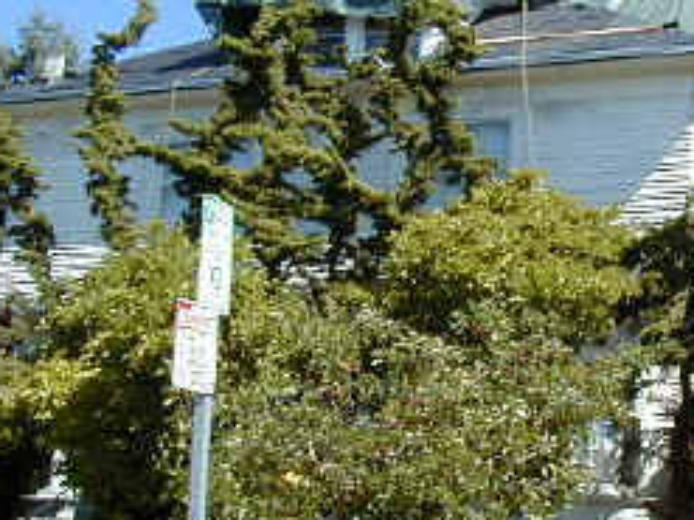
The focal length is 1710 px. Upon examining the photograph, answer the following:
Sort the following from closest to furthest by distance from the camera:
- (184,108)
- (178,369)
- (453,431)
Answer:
(178,369)
(453,431)
(184,108)

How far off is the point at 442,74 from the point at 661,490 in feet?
20.3

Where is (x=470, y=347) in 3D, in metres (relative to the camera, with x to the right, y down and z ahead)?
(1.29, 0.91, 17.91)

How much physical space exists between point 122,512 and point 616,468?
6535 millimetres

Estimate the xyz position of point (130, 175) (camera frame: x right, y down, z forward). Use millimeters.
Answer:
(-3276, -1280, 26557)

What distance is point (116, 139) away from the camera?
23946 mm

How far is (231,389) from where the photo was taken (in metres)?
17.1

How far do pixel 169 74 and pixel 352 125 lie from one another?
6.49 m

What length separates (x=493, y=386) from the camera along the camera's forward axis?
16.4 meters

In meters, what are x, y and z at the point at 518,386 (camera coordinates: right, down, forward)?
(1.66, 1.23, 16.49)

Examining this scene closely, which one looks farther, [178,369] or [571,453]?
[571,453]

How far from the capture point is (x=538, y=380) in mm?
16515

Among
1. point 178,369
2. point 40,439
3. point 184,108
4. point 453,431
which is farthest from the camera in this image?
point 184,108

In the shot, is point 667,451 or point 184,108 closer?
point 667,451

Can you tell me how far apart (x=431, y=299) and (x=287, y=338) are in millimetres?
2312

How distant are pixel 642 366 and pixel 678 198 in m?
4.95

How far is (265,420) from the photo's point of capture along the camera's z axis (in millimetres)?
15815

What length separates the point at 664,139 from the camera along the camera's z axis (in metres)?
23.2

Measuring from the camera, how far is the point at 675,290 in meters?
20.0

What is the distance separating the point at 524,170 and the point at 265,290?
205 inches

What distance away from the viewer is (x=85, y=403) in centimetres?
1862

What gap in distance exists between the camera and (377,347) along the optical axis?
17.6 m

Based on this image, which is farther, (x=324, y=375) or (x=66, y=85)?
(x=66, y=85)
